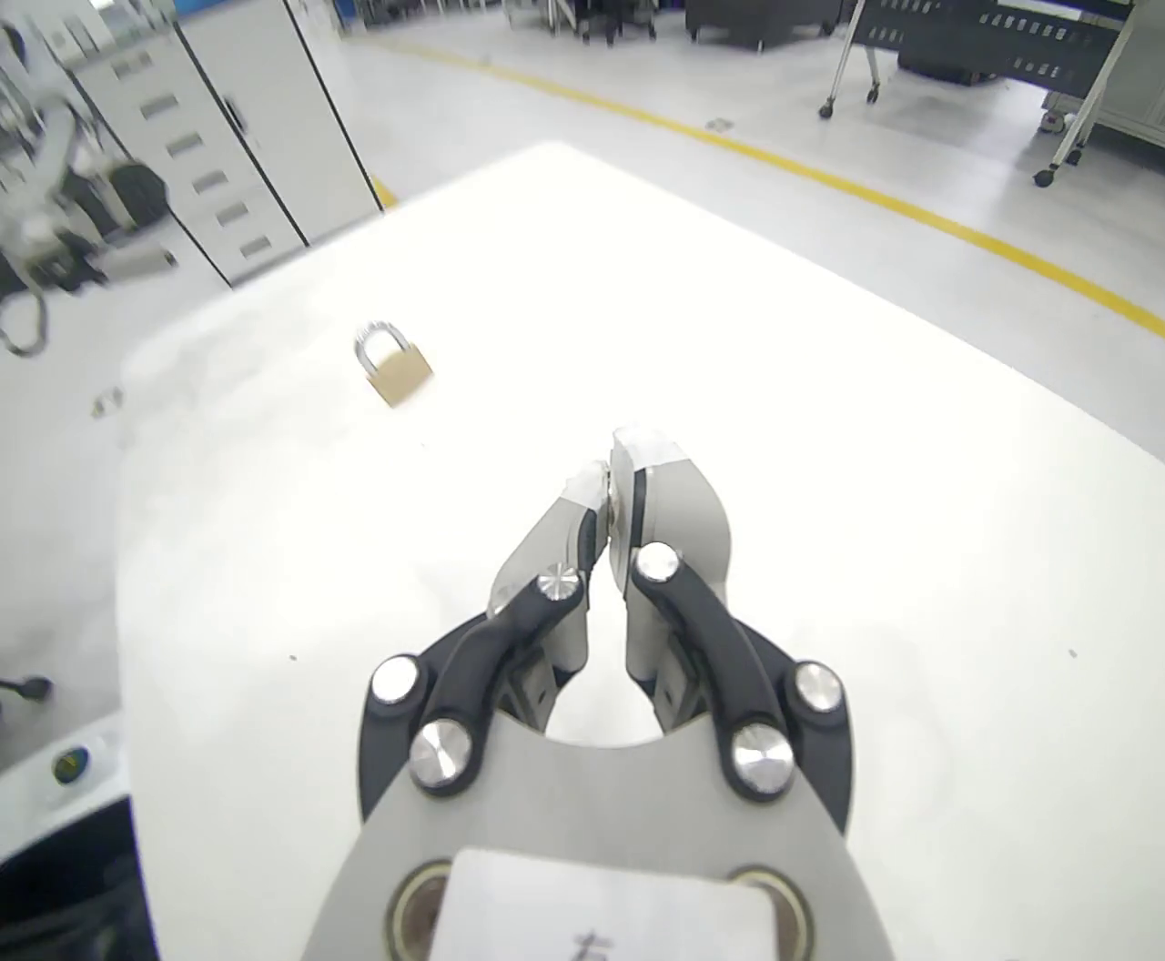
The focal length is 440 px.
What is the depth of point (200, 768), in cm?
21.5
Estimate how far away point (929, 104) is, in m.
2.257
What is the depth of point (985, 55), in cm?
164.7
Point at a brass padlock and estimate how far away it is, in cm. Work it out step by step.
Position in the image: (402, 371)
Edge pixels: (368, 377), (410, 342)
Apparent span = √((410 - 368)² + (377 - 342)²) = 55 px
True span ≈ 4.2 cm
Depth = focal length × true span / apparent span = 440 × 4.2 / 55 = 33.6 cm
